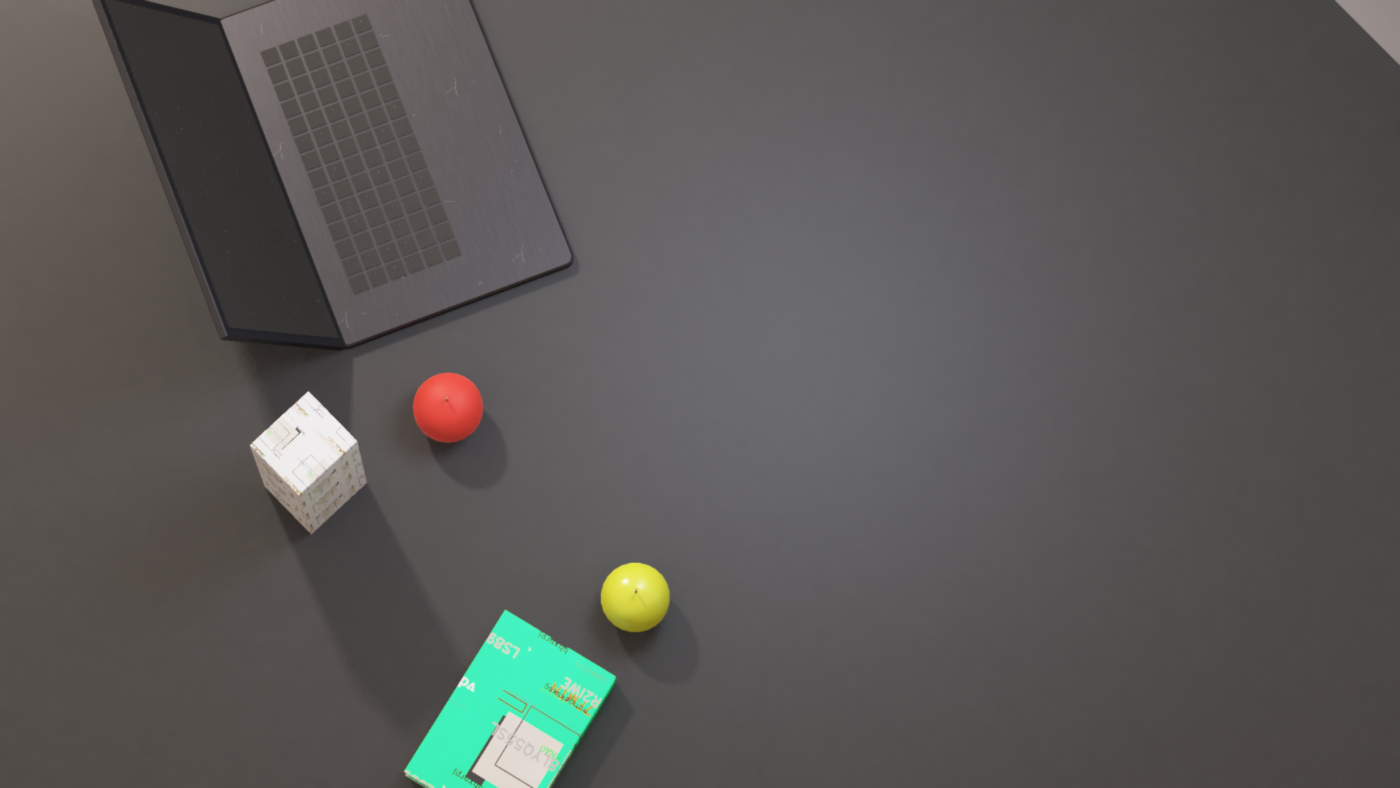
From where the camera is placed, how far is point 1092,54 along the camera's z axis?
369.5cm

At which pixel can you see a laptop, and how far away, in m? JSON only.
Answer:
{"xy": [336, 162], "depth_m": 3.626}

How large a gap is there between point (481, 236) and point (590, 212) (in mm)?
110

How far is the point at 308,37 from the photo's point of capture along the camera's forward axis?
365.3cm

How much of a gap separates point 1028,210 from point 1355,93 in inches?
13.85

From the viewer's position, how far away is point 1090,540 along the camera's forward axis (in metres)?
3.58

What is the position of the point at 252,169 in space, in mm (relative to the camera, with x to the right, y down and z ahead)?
(-430, -216, 3573)

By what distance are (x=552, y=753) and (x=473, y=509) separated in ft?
0.83

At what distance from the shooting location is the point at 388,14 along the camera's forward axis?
366.3 centimetres

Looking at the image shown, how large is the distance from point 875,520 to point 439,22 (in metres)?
0.65

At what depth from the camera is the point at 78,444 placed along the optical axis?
11.692ft

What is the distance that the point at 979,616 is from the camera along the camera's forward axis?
355.9 cm

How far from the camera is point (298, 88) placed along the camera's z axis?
3641mm

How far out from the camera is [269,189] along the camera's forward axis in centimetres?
358.6

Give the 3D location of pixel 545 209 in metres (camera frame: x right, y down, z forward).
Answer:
(-0.151, -0.180, 3.623)
